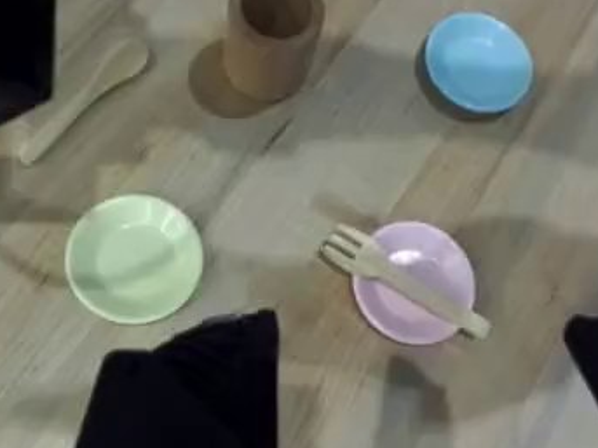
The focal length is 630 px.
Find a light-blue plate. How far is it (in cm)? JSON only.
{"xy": [478, 60], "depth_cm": 45.3}
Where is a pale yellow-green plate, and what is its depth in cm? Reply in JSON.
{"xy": [133, 260], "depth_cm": 37.9}
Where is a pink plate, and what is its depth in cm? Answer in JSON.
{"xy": [429, 248], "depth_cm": 40.6}
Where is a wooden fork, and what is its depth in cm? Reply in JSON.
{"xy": [400, 276], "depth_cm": 38.9}
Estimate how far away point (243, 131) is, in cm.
41.7
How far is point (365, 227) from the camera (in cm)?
41.2
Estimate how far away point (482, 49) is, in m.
0.456
